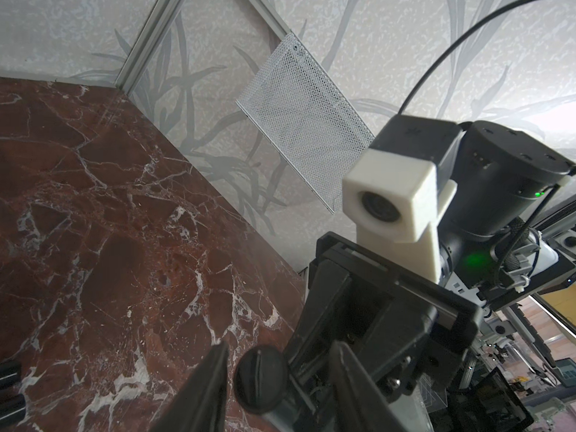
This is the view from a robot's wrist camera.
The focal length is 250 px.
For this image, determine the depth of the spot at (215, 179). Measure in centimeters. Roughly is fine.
75 centimeters.

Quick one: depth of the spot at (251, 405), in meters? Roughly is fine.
0.08 meters.

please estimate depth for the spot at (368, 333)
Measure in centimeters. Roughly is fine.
13 centimeters.

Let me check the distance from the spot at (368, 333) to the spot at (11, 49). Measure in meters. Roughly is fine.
0.67 meters.

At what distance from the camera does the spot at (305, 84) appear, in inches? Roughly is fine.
22 inches.

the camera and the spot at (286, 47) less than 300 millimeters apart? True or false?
False.

